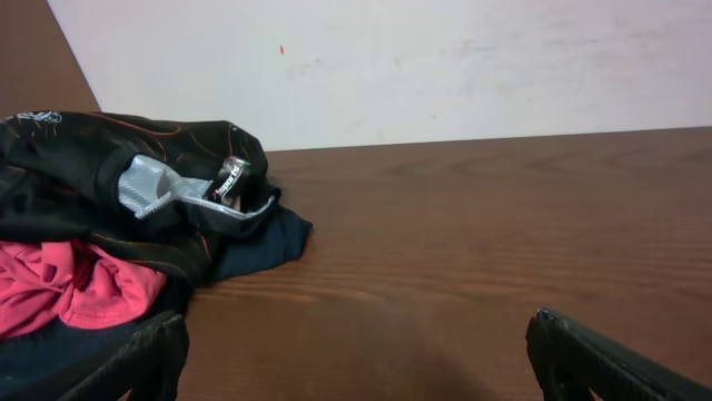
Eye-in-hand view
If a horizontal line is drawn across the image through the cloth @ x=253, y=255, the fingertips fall below it.
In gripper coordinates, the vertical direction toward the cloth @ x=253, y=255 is down.
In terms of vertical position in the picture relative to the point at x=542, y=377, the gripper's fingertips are further up.
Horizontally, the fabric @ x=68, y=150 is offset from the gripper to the left.
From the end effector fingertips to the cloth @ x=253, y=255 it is 293 millimetres.
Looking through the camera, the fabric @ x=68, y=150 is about 284 millimetres away.
